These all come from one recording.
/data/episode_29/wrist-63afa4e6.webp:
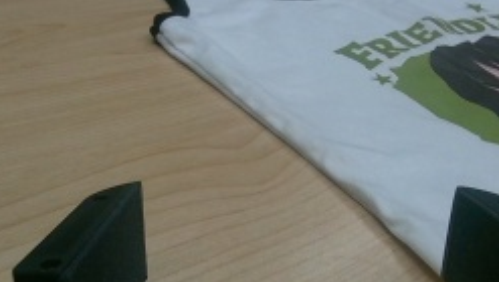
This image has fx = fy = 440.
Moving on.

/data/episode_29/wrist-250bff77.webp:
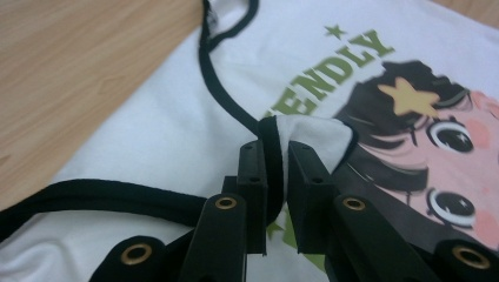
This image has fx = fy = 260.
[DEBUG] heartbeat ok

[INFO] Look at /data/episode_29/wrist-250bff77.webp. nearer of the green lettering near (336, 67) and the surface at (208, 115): The surface at (208, 115).
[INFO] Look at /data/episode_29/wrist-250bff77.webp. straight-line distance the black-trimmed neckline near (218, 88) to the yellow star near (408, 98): 12.6 cm.
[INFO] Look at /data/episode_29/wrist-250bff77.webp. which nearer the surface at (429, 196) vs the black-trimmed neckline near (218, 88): The surface at (429, 196).
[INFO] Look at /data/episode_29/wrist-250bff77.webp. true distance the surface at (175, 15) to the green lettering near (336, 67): 15.0 cm.
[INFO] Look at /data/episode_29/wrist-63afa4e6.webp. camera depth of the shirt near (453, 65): 27.2 cm.
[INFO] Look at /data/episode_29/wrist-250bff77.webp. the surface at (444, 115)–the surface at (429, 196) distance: 6.1 cm.
